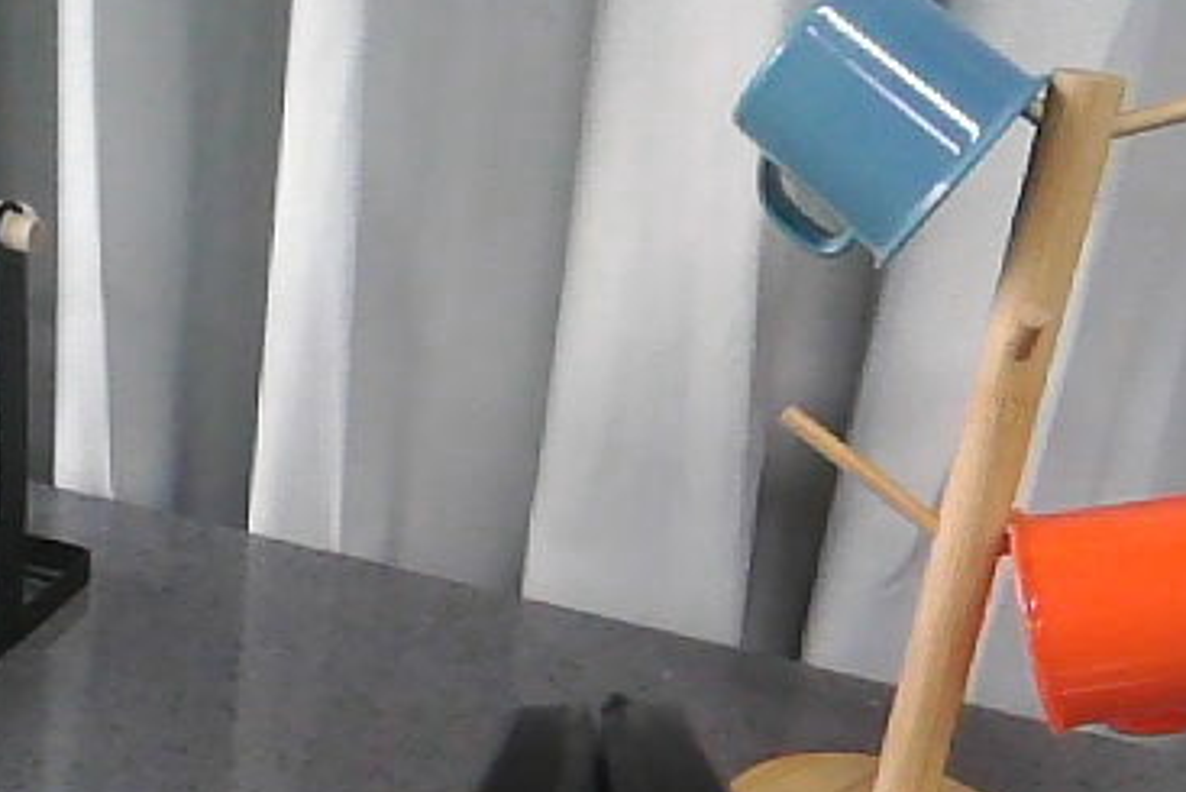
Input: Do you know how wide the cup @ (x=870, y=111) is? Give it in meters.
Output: approximately 0.086 meters
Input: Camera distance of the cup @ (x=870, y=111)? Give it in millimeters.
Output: approximately 474 millimeters
